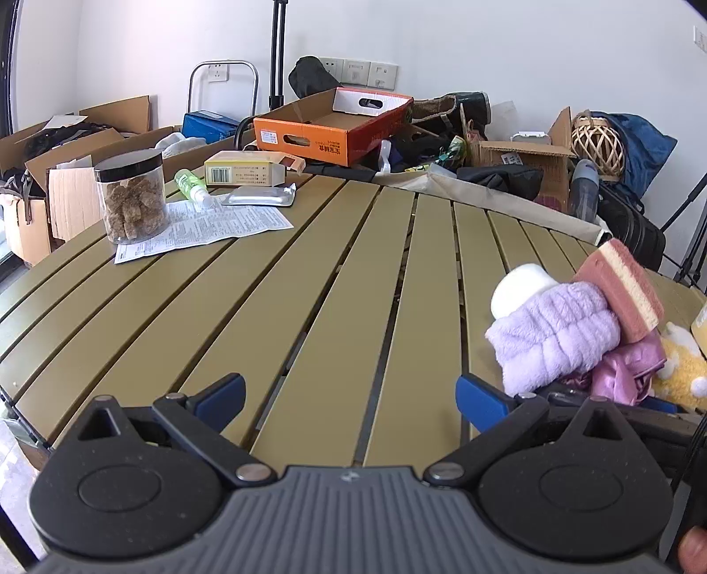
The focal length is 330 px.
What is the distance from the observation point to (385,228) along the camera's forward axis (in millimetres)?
396

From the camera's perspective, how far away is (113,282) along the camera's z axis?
257mm

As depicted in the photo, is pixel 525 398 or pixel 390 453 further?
pixel 390 453

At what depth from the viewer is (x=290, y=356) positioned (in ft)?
0.72

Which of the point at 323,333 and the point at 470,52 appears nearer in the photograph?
the point at 323,333

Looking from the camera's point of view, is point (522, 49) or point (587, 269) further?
point (522, 49)

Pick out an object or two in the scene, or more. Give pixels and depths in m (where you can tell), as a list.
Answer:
- olive slatted table (274, 309): 0.256 m
- silver foil pack (261, 196): 0.422 m
- yellow carton (248, 170): 0.453 m
- small green bottle (190, 186): 0.404 m
- orange cardboard tray (332, 128)
- printed leaflet (207, 230): 0.350 m

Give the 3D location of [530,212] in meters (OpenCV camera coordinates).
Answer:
(0.325, -0.151, 0.523)

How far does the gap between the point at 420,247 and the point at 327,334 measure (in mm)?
180

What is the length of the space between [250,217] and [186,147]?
576mm

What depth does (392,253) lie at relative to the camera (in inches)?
13.70

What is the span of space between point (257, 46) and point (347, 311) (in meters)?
1.11

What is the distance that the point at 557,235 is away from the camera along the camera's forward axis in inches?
18.82

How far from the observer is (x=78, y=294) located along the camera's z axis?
0.773 ft

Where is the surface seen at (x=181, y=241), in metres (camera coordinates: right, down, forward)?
(-0.187, -0.059, 0.325)

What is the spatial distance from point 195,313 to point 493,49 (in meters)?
1.07

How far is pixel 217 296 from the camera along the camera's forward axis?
10.28 inches

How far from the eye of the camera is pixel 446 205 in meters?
0.50
